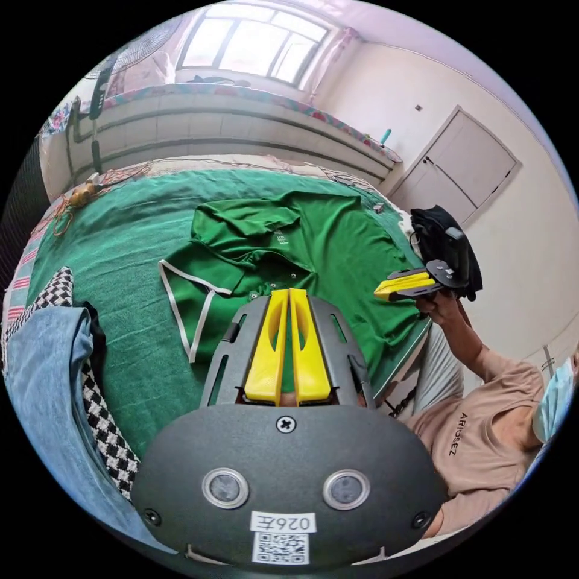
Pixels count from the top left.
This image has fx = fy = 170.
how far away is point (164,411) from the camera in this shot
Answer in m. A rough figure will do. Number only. 0.17
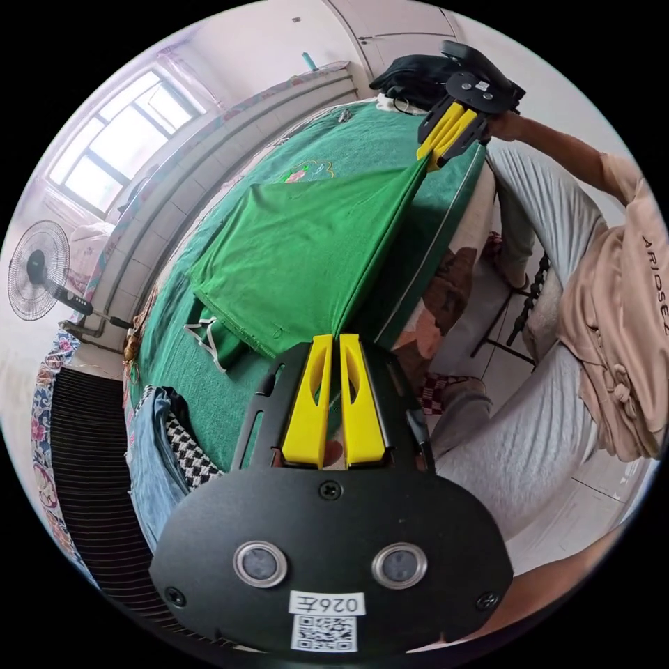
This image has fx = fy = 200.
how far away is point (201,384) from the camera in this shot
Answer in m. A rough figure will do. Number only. 0.35
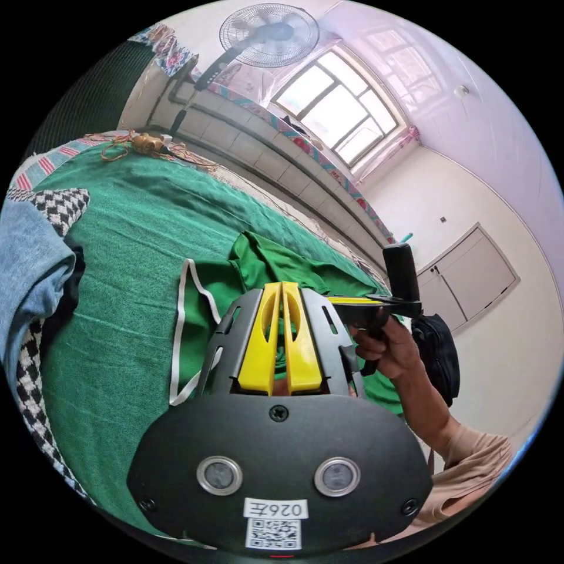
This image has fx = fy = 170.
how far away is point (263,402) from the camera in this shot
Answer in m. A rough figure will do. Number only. 0.05
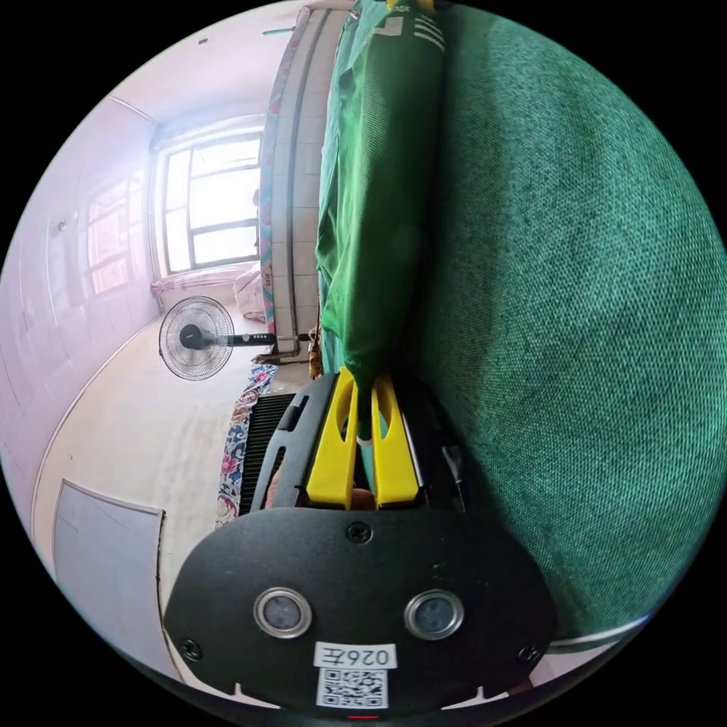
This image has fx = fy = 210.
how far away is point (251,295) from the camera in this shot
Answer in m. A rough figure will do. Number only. 2.23
